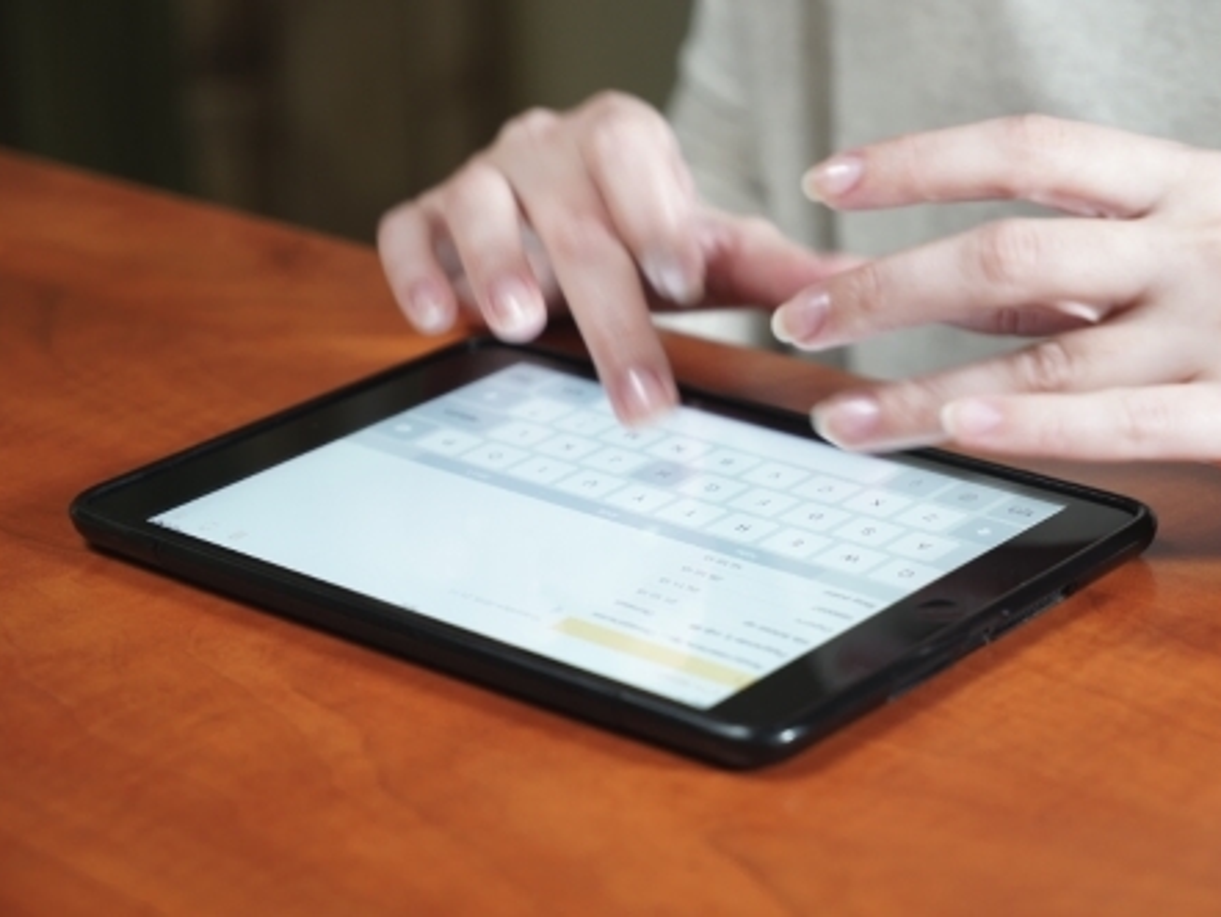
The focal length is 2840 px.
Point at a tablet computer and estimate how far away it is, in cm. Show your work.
Position in the image: (620, 548)
Endpoints: (81, 498), (1142, 548)
Size in the image = √((1142 - 81)² + (548 - 498)²) = 1062 px
Real size ≈ 23.3 cm
Distance from the camera = focal length × real size / size in the image = 2840 × 23.3 / 1062 = 62.3 cm
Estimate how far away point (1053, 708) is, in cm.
57.4
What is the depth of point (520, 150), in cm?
76.5
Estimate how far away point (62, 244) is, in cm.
86.7
